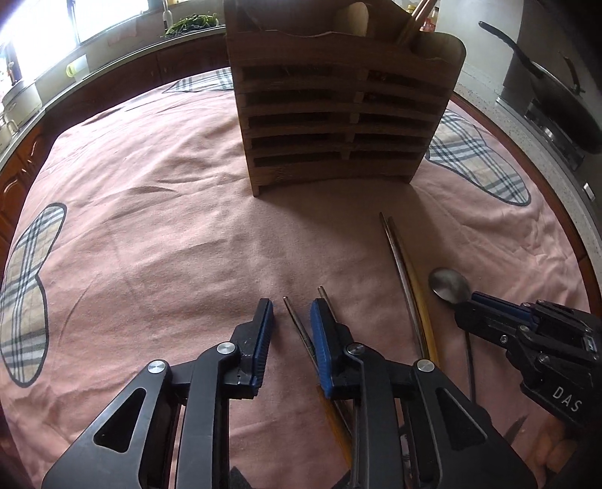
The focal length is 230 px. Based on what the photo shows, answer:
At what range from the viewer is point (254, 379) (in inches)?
2.73

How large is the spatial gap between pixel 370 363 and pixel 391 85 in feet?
0.476

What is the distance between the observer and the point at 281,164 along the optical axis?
151 mm

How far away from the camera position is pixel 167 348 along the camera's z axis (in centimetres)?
10.9

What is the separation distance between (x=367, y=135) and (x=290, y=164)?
0.188ft

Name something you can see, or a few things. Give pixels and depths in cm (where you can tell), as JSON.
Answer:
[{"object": "wooden slatted utensil rack", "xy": [338, 120], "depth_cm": 12.6}, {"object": "black pan", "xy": [557, 98]}]

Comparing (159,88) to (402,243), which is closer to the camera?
(402,243)

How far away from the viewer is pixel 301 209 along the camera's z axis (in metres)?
0.160

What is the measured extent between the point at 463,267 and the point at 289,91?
167 mm

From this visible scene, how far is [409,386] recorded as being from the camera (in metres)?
0.062

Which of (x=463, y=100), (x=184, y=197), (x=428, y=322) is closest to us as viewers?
(x=428, y=322)

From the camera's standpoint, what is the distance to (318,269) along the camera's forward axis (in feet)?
0.450

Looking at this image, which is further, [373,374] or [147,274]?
[147,274]

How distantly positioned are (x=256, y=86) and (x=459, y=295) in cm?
17.7

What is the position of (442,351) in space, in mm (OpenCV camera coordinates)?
(93, 63, 108)

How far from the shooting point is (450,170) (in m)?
0.197

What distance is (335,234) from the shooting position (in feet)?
0.493

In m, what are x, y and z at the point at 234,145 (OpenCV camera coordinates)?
(-0.053, -0.096, 0.201)
